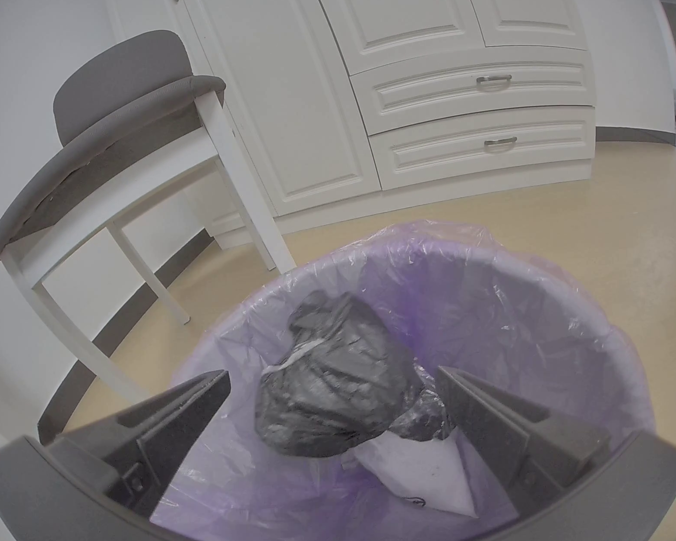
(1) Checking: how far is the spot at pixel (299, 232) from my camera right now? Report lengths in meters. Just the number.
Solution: 0.87
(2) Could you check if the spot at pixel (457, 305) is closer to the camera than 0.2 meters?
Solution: Yes.
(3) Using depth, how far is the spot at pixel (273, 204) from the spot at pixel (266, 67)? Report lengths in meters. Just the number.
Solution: 0.47
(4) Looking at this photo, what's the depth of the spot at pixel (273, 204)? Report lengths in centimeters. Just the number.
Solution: 81
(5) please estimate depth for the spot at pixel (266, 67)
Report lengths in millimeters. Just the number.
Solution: 496
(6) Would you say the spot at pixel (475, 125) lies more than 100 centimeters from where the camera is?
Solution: No.
